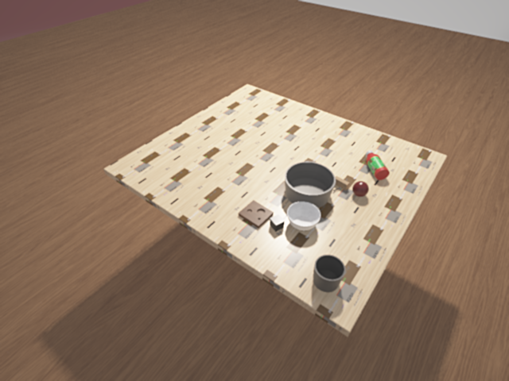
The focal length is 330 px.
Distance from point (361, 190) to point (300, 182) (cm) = 21.7
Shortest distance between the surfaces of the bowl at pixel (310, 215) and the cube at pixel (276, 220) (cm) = 1.1
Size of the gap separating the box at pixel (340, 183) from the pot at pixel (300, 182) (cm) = 2.8
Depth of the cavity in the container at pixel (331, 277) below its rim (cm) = 6.5
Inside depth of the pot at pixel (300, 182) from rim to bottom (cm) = 7.1
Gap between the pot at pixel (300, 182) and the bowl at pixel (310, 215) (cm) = 1.3
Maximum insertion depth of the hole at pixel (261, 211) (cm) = 0.6
